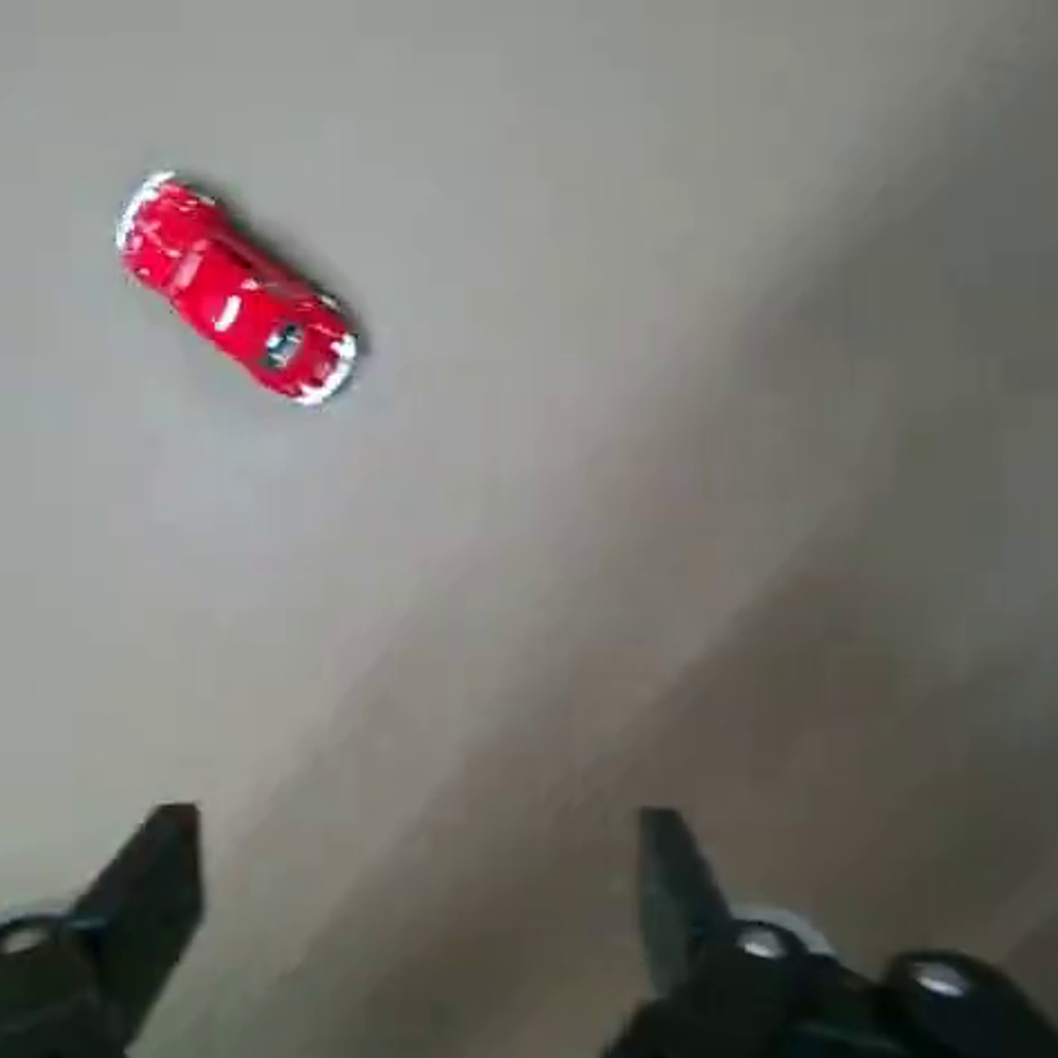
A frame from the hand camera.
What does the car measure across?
Around 4.9 centimeters.
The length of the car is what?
Around 11.9 centimeters.
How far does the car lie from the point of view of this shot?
Around 36.6 centimeters.
